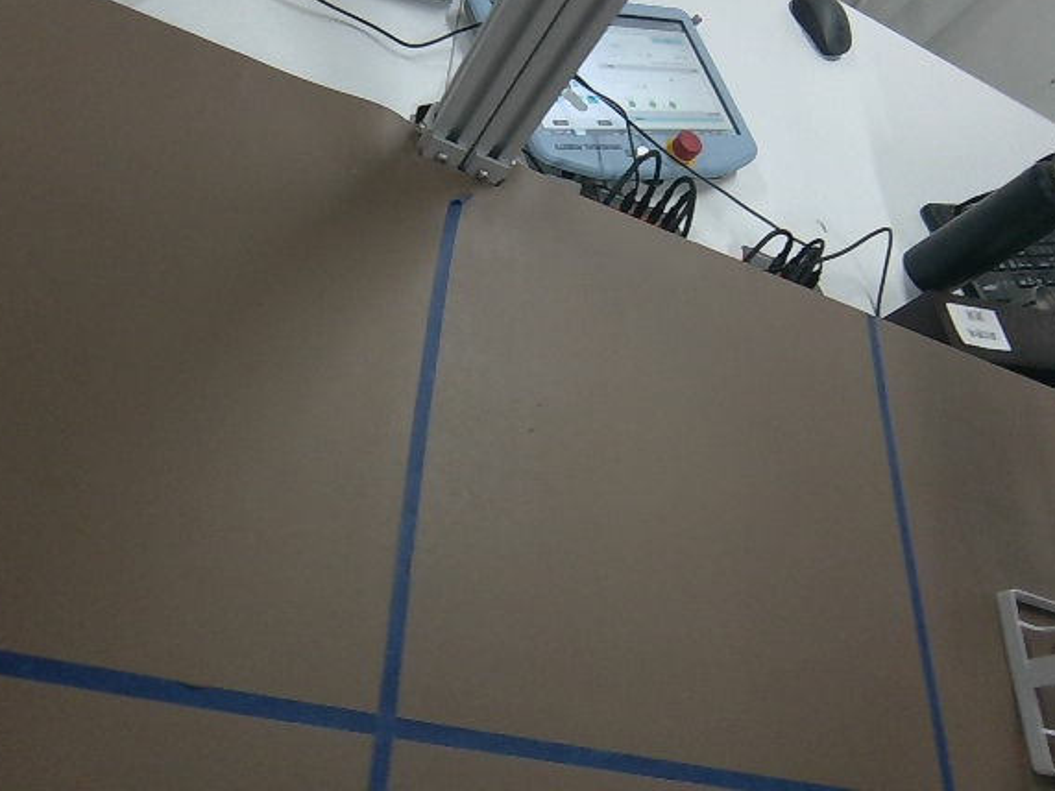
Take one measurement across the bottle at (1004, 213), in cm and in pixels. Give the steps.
True span ≈ 6.9 cm
Edge pixels: (991, 193), (1026, 247)
Span in the image = √((1026 − 991)² + (247 − 193)²) = 64 px
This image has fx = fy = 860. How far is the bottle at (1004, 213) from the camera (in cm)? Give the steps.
Depth = focal length × true span ÷ span in the image = 860 × 6.9 ÷ 64 = 92.7 cm
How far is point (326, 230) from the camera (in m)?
0.549
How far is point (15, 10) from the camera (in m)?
0.520
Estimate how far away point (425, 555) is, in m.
0.481
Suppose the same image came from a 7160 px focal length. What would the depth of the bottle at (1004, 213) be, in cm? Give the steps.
Depth = focal length × true span ÷ span in the image = 7160 × 6.9 ÷ 64 = 771.9 cm
